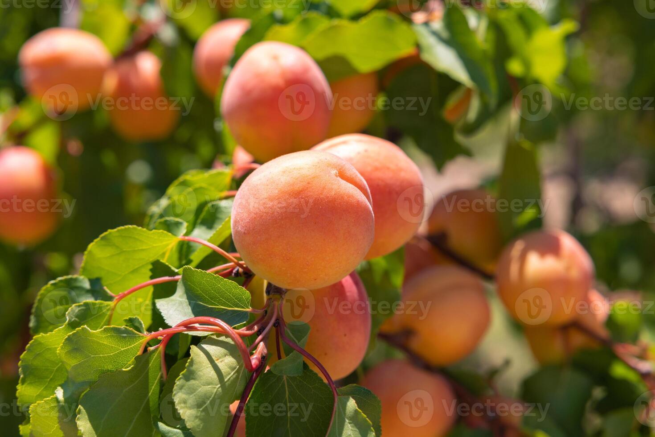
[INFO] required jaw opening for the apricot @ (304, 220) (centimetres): 4.5
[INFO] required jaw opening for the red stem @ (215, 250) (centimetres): 0.2
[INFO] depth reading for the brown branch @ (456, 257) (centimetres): 44.1
